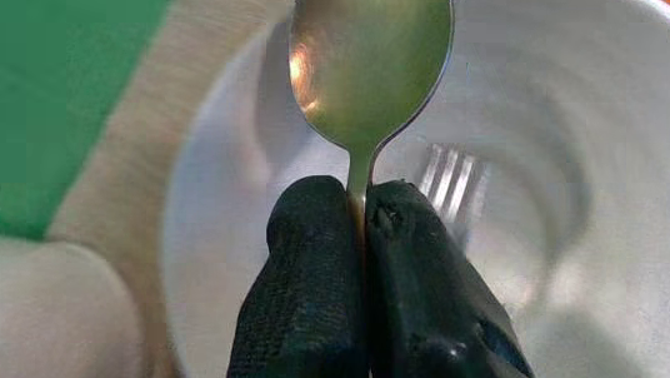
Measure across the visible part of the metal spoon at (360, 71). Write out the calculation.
Physical size ≈ 3.5 cm
Edges: (290, 44), (427, 97)
Apparent size = √((427 - 290)² + (97 - 44)²) = 147 px
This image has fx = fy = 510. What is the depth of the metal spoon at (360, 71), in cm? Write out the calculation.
Distance from the camera = focal length × physical size / apparent size = 510 × 3.5 / 147 = 12.1 cm
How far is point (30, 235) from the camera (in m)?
0.256
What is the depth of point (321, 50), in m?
0.117
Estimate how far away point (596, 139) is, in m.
0.144
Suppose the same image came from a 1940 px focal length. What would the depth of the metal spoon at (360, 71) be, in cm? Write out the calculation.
Distance from the camera = focal length × physical size / apparent size = 1940 × 3.5 / 147 = 46.2 cm
